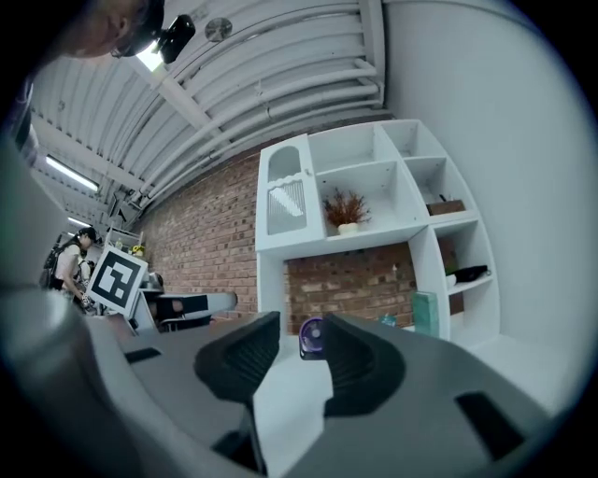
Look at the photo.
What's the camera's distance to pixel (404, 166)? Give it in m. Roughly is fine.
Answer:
0.49
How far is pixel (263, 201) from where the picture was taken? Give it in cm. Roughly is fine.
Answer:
65
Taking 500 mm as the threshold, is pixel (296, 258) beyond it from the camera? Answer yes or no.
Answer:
Yes.
